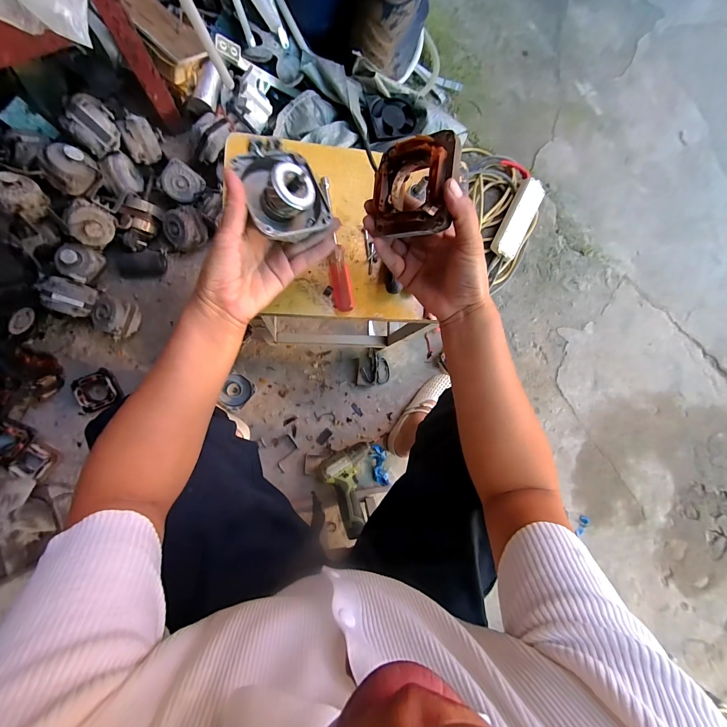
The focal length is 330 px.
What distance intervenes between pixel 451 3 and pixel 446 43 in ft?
0.331

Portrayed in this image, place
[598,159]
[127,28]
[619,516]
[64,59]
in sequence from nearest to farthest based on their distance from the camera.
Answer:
[127,28], [64,59], [619,516], [598,159]

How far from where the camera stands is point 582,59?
1.058 m

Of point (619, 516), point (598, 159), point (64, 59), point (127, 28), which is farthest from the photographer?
point (598, 159)

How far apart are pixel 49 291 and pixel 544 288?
1.216m

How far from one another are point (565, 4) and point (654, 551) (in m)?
1.714

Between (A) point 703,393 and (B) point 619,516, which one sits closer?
(B) point 619,516

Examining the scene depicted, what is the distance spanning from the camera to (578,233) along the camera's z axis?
1.038 m

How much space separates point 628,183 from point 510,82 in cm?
50.5

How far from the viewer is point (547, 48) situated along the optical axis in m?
1.045

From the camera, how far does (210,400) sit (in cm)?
33.6

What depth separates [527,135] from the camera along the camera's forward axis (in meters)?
1.027

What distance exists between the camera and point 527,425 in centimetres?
33.6

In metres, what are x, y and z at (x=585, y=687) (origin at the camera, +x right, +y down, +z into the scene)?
(0.118, 0.172, 0.175)

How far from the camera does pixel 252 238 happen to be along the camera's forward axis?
0.334 metres

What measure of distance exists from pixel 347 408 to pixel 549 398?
1.981ft

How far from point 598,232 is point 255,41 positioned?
43.59 inches

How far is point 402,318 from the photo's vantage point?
1.479ft

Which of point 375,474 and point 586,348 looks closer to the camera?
point 375,474

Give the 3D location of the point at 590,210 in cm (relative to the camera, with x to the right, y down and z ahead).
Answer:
(73.5, -49.5, 106.5)

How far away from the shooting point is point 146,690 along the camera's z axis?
17.2 centimetres

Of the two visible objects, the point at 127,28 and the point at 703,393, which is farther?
the point at 703,393

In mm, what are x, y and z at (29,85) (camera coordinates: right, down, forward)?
(-748, -621, 737)
